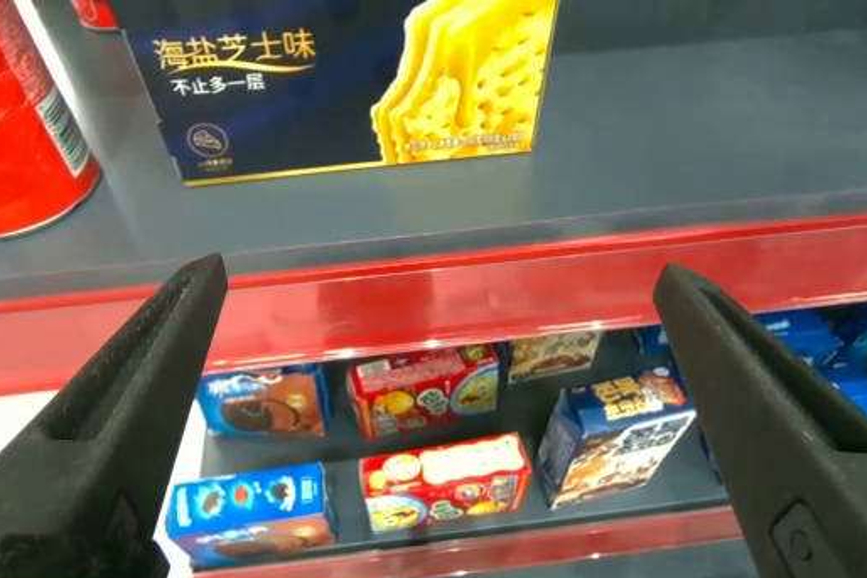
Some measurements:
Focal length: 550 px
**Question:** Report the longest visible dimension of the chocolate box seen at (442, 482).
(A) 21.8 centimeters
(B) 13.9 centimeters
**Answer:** (B) 13.9 centimeters

